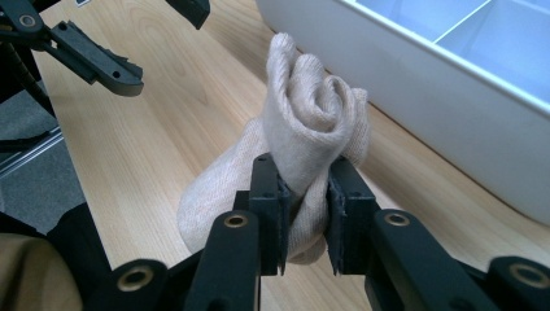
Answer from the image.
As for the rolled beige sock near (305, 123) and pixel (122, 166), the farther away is pixel (122, 166).
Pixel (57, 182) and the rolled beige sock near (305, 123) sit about 137.2 centimeters from each other.
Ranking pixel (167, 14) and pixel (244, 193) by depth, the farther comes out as pixel (167, 14).
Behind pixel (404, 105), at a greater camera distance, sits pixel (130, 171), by 5.5 centimeters.
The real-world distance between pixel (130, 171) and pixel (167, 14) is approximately 20.0 centimeters.
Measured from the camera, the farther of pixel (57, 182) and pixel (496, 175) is pixel (57, 182).
